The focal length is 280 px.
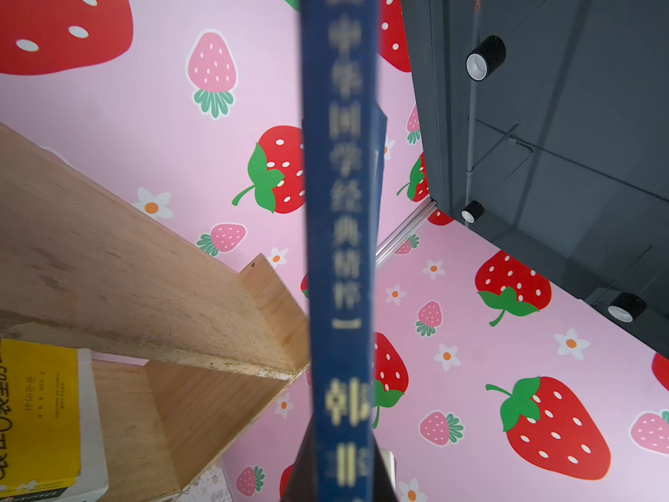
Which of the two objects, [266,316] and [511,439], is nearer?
[266,316]

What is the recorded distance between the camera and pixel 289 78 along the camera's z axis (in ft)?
1.54

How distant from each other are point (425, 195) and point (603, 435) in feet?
2.18

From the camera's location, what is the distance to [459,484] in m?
0.58

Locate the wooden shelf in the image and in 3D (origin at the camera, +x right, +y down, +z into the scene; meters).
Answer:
(80, 260), at (-0.173, 0.006, 0.194)

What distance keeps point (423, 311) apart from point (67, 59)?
78.7cm

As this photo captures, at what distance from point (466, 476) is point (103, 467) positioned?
0.65 meters

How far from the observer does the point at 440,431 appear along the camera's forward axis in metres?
0.63

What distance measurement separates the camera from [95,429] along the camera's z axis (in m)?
0.30

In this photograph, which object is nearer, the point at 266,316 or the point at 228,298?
the point at 228,298

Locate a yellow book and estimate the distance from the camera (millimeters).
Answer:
[15, 412], 236 millimeters

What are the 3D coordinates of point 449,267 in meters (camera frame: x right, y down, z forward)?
(0.331, 0.047, 0.799)

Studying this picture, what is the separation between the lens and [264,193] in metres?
0.56

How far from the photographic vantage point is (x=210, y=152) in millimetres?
459

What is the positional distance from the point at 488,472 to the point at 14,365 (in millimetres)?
773

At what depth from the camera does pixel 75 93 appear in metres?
0.34

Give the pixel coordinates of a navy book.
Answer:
(340, 217)

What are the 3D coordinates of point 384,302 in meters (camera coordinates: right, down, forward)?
(0.149, 0.146, 0.829)

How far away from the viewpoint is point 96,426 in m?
0.30

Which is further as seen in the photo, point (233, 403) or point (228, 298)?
point (233, 403)
